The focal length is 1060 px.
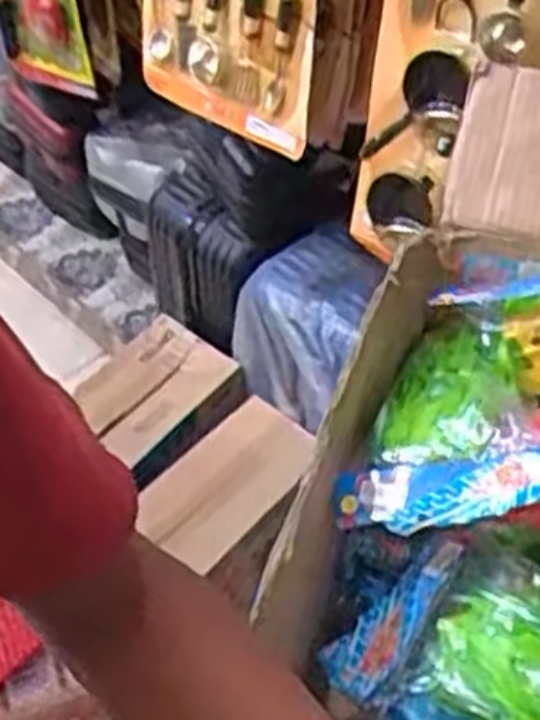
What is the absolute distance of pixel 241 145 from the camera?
138.8 centimetres

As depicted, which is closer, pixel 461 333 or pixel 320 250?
pixel 461 333

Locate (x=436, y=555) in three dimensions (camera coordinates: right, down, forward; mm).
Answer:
(118, 137, 750)

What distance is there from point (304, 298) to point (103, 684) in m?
0.958

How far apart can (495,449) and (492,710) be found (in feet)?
0.531

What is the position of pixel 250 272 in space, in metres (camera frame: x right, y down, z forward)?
(-0.027, -0.122, 1.456)

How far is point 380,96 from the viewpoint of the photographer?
1.021 meters

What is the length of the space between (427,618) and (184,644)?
0.324 meters

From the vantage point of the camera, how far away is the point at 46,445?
0.385 meters

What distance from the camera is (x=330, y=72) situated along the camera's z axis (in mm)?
1122

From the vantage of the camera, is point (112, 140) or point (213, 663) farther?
point (112, 140)

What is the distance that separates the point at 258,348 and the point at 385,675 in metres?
0.800

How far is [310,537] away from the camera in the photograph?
672mm

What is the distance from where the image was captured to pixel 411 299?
0.815 meters

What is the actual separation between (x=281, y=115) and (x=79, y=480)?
76.7 centimetres

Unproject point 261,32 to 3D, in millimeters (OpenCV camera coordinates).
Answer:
(-9, -337, 1071)

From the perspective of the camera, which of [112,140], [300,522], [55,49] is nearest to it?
[300,522]

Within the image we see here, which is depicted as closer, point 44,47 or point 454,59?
point 454,59

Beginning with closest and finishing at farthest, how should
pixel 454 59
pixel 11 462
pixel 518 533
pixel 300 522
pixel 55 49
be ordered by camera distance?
pixel 11 462 → pixel 300 522 → pixel 518 533 → pixel 454 59 → pixel 55 49

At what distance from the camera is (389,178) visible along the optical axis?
3.395 feet

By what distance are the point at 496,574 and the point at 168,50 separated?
73.1cm

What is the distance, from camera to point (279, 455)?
58.18 inches

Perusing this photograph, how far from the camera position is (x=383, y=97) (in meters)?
1.019
